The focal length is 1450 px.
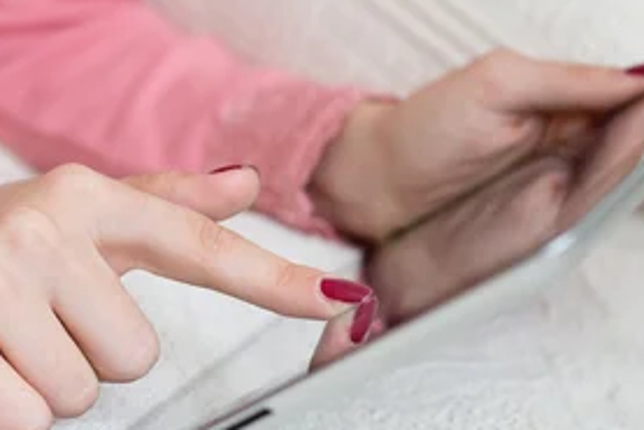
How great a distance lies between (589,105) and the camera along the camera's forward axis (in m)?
0.62

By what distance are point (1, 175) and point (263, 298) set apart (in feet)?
0.81

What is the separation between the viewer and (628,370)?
2.04ft

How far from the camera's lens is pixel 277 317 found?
52 centimetres

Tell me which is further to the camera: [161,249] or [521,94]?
[521,94]

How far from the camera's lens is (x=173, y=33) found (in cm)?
77

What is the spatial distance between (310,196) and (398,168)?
6 centimetres

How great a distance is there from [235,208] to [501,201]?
120 mm

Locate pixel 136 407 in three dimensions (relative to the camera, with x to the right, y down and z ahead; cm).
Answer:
(-7, 7, 52)

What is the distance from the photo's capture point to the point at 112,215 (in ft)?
1.59

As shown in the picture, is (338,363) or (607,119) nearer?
(338,363)

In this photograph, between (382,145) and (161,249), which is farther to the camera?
(382,145)

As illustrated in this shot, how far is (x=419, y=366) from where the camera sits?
587 millimetres

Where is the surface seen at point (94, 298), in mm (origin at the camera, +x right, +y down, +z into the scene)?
(-76, 28, 479)

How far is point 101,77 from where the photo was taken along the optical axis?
0.75 meters

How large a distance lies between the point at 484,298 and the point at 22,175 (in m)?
0.35

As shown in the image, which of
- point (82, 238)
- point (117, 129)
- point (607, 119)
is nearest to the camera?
point (82, 238)

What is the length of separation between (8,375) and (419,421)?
163mm

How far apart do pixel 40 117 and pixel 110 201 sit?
0.86ft

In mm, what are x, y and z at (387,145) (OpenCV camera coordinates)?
(30, -32, 664)

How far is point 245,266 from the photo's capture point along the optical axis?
1.57 ft

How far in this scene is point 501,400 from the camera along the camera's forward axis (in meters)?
0.57

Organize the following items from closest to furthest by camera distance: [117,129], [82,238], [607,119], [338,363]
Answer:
[338,363], [82,238], [607,119], [117,129]
